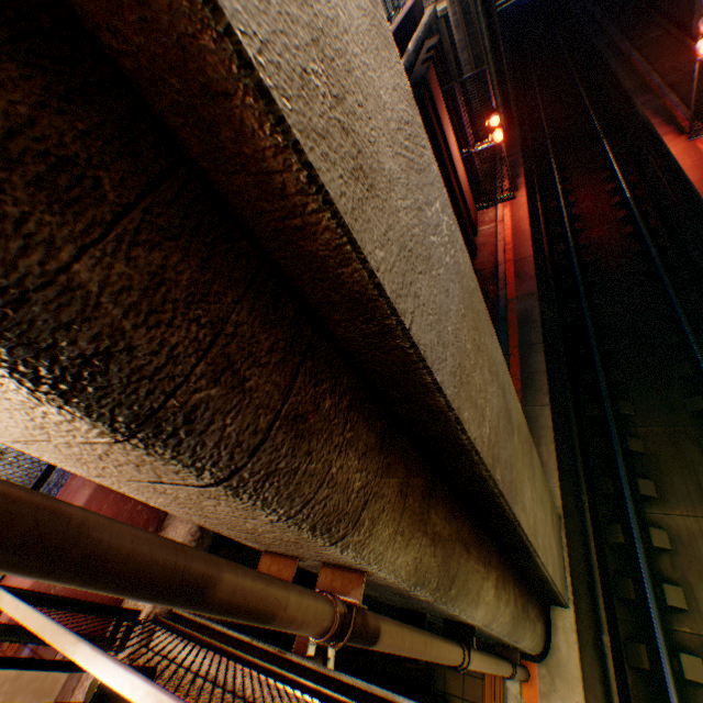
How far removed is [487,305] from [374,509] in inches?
433

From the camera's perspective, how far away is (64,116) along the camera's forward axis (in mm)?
856

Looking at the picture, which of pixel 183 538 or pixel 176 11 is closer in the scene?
pixel 176 11

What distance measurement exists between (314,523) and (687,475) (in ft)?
31.6

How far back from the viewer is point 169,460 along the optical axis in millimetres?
1152

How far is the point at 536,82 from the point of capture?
77.4 ft

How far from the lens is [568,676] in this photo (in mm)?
5742

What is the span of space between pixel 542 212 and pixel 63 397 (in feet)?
60.3

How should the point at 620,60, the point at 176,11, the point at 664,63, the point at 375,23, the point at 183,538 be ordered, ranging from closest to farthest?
1. the point at 176,11
2. the point at 375,23
3. the point at 183,538
4. the point at 664,63
5. the point at 620,60

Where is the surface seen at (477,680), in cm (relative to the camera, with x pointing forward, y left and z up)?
(622, -223, -582)

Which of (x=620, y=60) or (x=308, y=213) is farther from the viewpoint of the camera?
(x=620, y=60)

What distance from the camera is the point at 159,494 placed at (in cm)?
172

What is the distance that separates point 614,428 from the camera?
8414 mm

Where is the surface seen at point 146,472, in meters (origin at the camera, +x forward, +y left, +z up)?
(1.35, 0.79, -0.47)

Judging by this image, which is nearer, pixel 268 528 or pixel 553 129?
pixel 268 528

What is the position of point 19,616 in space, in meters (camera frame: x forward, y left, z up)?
(1.82, 1.72, -1.38)

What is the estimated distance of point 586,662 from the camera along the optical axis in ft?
20.3

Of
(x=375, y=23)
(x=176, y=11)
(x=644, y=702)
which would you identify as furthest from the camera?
(x=644, y=702)

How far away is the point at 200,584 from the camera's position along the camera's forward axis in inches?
52.4

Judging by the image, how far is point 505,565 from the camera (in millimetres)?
4211

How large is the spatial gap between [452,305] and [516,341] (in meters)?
9.07

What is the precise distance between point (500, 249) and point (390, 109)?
1287 cm

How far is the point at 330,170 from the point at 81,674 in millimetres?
4075
